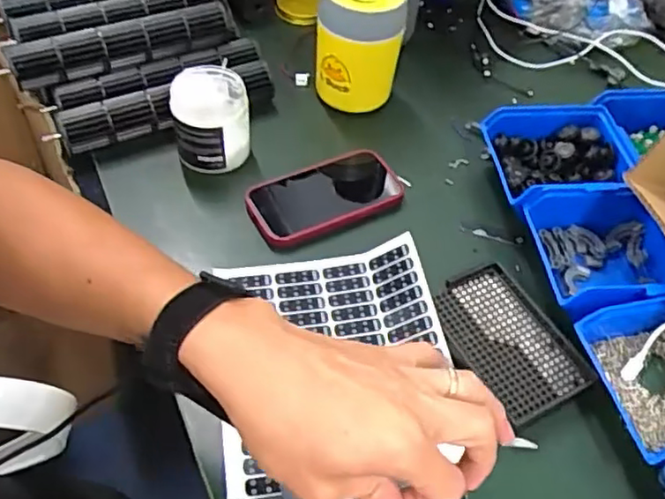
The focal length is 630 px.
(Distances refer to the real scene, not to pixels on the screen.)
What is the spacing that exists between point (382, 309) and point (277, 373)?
26.2 centimetres

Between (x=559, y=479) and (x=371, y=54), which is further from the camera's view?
(x=371, y=54)

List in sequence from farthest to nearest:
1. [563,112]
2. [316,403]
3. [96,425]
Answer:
[96,425]
[563,112]
[316,403]

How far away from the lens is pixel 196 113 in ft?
1.998

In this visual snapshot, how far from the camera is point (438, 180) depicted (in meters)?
0.683

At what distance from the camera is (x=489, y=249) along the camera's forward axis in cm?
61.7

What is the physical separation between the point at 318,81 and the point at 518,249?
0.297m

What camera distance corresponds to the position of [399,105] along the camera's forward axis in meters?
0.766

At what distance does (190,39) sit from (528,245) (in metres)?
0.434

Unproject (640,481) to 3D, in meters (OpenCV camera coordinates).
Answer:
(0.236, 0.178, 0.481)

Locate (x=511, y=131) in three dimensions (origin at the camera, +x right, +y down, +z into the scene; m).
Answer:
(0.192, -0.126, 0.674)

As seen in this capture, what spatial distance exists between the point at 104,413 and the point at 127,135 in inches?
22.62

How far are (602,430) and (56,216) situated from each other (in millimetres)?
437

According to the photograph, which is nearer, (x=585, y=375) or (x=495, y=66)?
(x=585, y=375)

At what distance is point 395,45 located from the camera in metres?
0.649

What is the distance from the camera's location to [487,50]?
0.855 m

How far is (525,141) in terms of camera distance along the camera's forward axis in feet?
2.192

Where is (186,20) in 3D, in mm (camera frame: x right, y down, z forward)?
(-164, -258, 707)

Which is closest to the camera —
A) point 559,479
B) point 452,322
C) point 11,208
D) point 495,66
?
point 11,208

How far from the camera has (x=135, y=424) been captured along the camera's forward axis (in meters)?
1.067

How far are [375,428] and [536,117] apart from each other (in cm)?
47.4

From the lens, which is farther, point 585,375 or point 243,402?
point 585,375

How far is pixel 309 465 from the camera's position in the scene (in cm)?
30.3
